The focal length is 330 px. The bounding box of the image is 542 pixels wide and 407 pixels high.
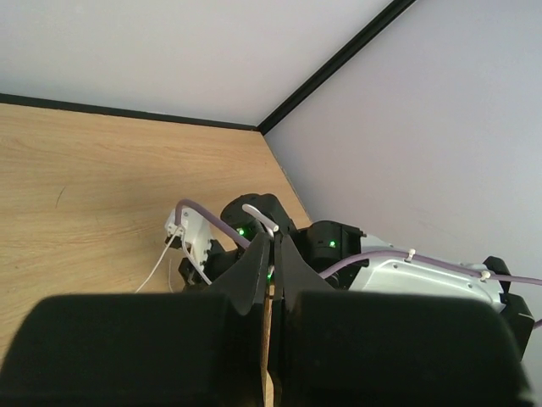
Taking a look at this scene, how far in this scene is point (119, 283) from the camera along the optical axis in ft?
1.581

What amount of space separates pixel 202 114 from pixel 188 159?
192 mm

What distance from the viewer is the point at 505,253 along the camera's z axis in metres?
0.771

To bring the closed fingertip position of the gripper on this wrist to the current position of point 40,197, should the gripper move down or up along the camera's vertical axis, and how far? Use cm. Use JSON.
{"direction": "up", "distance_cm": 2.8}

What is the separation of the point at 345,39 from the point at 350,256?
2.305ft

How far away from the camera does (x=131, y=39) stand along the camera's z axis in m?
0.556

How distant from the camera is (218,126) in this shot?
0.917 meters

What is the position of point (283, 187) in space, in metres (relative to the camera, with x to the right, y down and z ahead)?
(0.035, -0.048, 0.958)

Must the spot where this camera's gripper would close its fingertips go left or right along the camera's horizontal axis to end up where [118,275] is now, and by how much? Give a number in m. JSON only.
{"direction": "left", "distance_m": 0.219}

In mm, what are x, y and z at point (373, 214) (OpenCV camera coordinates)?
(290, 30, 936)

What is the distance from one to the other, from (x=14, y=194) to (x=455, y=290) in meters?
0.576

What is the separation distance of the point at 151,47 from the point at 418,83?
24.81 inches

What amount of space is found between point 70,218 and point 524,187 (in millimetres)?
898

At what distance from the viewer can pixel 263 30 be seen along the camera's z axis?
0.690 metres

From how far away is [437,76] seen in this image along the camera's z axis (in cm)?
79.8

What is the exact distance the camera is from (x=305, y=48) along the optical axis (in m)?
0.824

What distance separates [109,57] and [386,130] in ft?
2.196

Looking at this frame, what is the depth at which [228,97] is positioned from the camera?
85.8cm

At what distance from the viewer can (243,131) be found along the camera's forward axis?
965 millimetres

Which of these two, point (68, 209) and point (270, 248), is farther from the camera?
point (68, 209)

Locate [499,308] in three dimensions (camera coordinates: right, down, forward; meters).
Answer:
(0.263, 0.120, 0.379)

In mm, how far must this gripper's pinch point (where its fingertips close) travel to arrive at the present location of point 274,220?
233

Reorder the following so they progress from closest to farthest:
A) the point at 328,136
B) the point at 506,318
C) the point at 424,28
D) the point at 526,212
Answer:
the point at 506,318 → the point at 526,212 → the point at 424,28 → the point at 328,136

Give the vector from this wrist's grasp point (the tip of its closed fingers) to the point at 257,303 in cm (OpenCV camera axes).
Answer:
(0.3, 0.3, -8.0)

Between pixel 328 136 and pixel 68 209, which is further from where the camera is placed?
pixel 328 136

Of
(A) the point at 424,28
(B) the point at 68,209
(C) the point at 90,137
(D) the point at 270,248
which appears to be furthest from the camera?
(A) the point at 424,28

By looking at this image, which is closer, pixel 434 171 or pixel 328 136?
pixel 434 171
